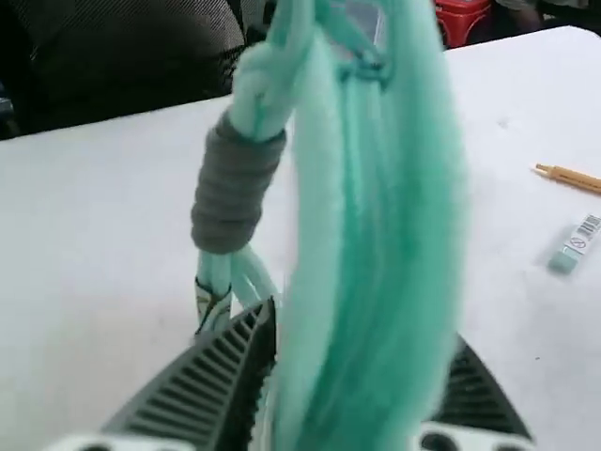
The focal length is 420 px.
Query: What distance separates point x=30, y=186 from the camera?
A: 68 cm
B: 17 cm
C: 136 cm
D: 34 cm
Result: D
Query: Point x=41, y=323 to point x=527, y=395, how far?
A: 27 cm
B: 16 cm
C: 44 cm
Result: A
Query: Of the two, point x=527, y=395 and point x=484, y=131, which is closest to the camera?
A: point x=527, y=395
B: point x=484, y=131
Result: A
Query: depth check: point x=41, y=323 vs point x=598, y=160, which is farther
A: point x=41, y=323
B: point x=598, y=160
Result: B
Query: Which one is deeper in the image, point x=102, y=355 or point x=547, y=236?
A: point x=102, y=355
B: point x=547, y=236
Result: B
